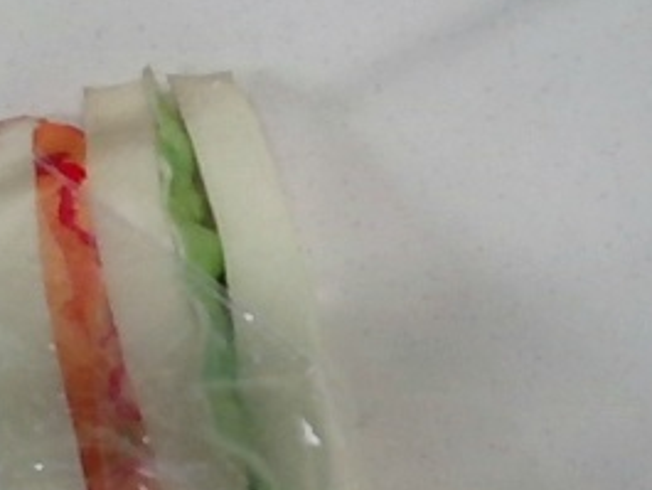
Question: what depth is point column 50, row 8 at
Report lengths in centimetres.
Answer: Approximately 17 cm.

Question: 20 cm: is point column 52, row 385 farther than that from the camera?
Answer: No.

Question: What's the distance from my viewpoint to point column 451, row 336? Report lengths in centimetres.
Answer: Approximately 18 cm.

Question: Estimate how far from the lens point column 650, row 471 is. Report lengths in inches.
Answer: Approximately 7 in.

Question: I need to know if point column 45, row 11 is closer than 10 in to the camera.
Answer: Yes.

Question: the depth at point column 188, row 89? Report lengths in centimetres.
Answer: Approximately 16 cm.

